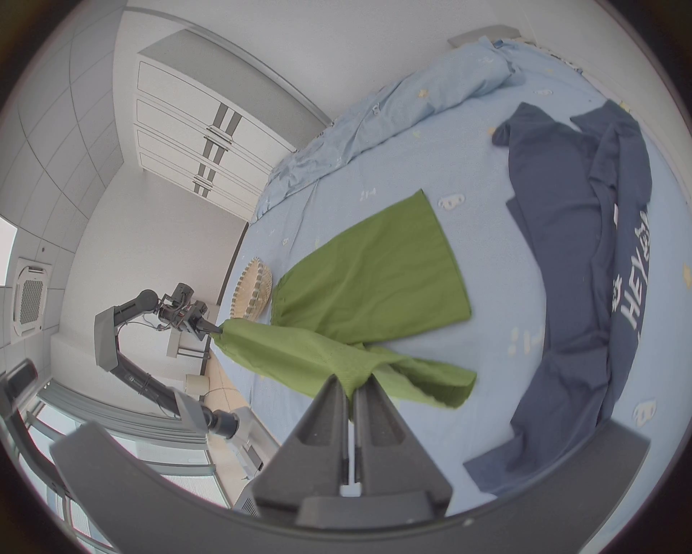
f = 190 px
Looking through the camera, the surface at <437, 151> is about 35.3 centimetres away.
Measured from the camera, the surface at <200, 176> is 155.3 centimetres away.
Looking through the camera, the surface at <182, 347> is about 253.3 centimetres away.
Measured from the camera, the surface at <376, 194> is 44.2 centimetres away.
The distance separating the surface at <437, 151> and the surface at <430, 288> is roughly 33.1 centimetres.
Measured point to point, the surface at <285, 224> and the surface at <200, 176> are 172.8 centimetres apart.
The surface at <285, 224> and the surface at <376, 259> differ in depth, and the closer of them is the surface at <376, 259>.
